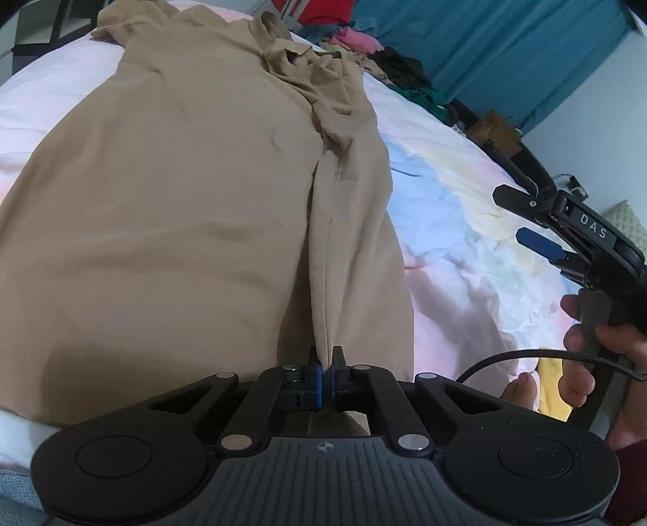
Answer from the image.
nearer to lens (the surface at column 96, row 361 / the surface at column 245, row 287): surface at column 96, row 361
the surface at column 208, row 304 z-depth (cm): 15.1
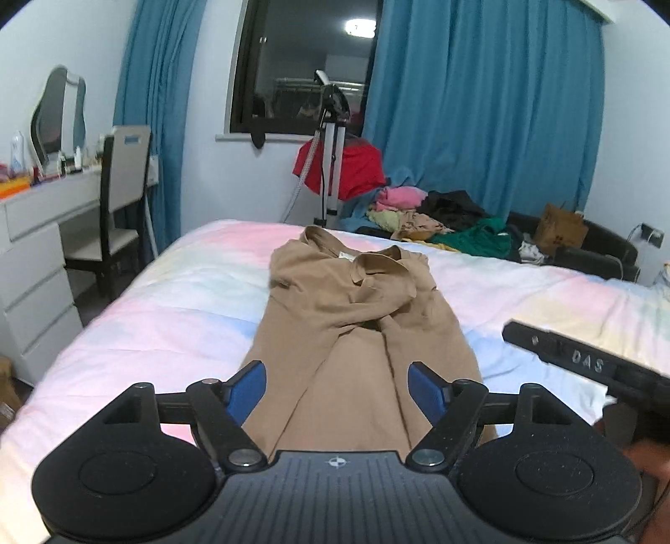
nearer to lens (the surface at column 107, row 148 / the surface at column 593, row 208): surface at column 107, row 148
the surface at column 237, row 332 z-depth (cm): 36.1
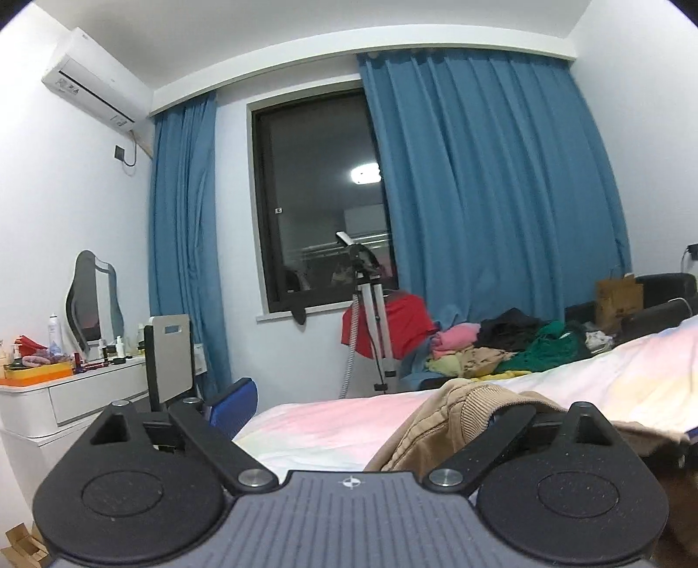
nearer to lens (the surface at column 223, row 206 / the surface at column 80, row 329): surface at column 80, row 329
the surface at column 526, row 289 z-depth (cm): 160.0
